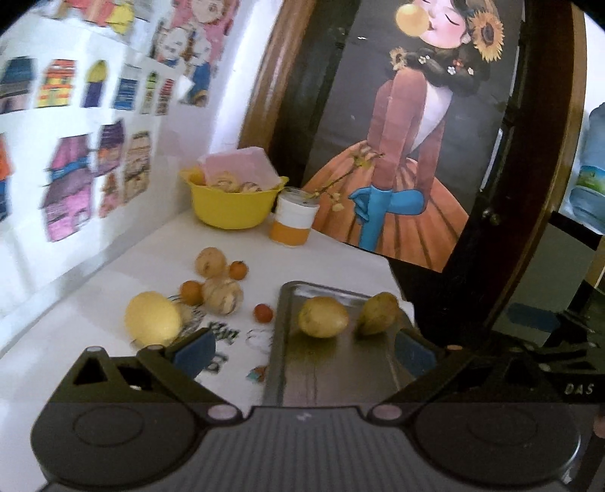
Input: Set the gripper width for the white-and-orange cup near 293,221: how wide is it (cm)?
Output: 7.7 centimetres
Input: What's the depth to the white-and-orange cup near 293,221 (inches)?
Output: 21.1 inches
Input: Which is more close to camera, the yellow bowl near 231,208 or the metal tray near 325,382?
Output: the metal tray
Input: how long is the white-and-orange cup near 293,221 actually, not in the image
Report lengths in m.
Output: 0.115 metres
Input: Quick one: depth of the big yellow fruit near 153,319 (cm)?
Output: 22.7 centimetres
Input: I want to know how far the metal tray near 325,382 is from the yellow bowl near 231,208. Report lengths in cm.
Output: 34.6 centimetres
